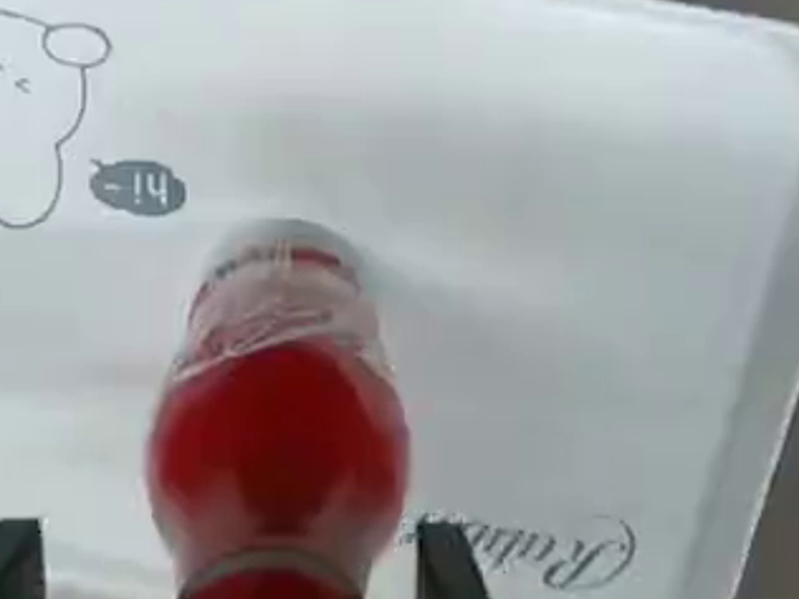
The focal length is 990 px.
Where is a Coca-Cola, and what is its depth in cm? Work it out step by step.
Position in the image: (279, 458)
Opposite edges: (160, 532), (393, 532)
Apparent size = 393 - 160 = 233 px
Physical size ≈ 4.0 cm
Depth = focal length * physical size / apparent size = 990 * 4.0 / 233 = 17.0 cm
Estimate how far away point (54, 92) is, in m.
0.28
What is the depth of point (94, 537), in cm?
31.5
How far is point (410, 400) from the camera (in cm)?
30.2
